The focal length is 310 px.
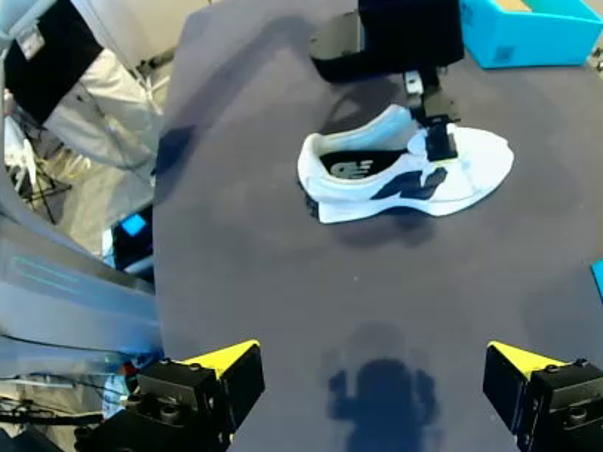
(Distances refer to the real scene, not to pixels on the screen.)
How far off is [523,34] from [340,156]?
0.418 meters

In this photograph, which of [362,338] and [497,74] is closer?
[362,338]

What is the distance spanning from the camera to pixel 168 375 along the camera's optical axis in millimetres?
77

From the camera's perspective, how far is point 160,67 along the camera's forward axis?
80.04 inches

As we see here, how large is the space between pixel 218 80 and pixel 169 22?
71.02 inches

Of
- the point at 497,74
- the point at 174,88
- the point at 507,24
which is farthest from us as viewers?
the point at 174,88

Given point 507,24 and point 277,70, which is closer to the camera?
point 507,24

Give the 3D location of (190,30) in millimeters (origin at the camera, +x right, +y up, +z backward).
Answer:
(-354, 550, -735)

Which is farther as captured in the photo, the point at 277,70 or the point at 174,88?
the point at 174,88

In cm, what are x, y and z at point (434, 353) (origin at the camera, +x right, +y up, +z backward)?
(15.6, -15.7, -33.2)

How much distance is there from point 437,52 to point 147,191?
1.130 meters

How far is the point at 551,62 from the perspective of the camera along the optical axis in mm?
430

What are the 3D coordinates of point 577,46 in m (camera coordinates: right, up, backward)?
(0.539, 0.395, -0.375)

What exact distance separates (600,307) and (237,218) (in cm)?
56.0

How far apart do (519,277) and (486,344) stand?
0.102 metres

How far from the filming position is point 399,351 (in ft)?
1.129

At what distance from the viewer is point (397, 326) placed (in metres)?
0.355

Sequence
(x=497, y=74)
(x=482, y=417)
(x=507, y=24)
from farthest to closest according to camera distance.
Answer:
1. (x=497, y=74)
2. (x=507, y=24)
3. (x=482, y=417)

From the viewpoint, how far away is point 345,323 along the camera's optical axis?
1.222 feet

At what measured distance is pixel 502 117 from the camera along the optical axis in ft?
1.382

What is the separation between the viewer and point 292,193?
0.454m

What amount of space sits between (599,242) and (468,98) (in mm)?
329

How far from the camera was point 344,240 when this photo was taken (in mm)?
410
